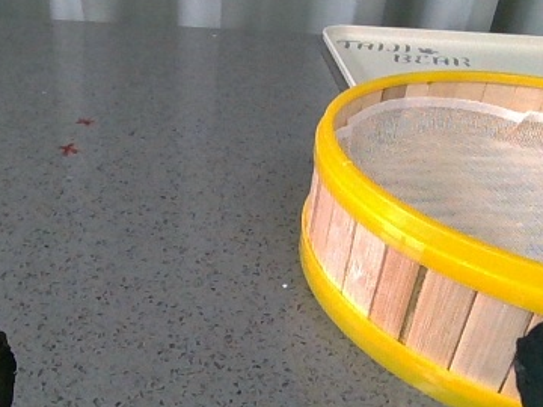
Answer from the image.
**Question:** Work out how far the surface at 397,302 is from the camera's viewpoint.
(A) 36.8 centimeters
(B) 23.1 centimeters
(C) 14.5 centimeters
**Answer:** B

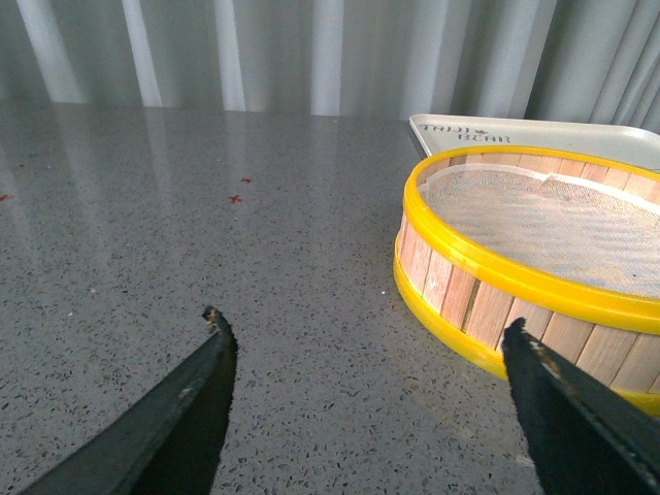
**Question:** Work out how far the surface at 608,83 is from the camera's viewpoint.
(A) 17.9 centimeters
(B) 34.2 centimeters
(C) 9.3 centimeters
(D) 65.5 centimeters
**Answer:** D

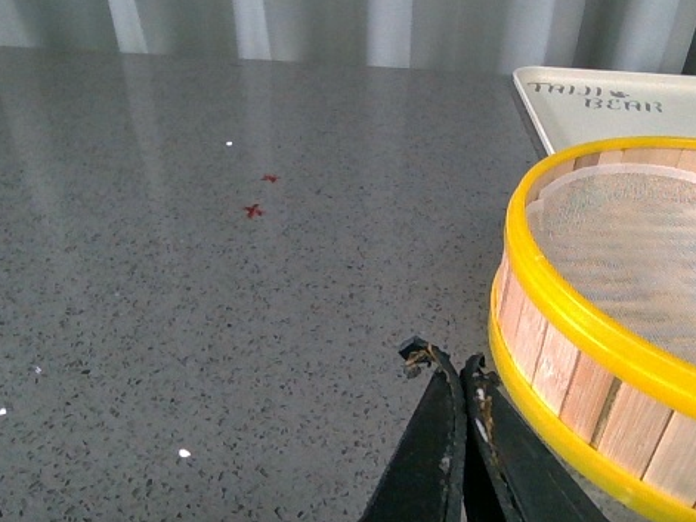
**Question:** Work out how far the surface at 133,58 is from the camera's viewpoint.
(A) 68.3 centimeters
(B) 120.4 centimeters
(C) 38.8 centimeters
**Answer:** A

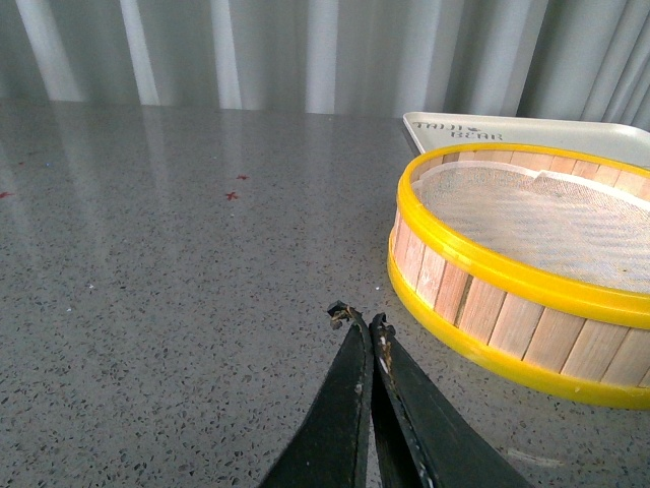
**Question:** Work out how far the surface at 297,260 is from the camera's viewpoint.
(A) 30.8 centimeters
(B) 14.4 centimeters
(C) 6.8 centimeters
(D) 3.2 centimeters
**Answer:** A

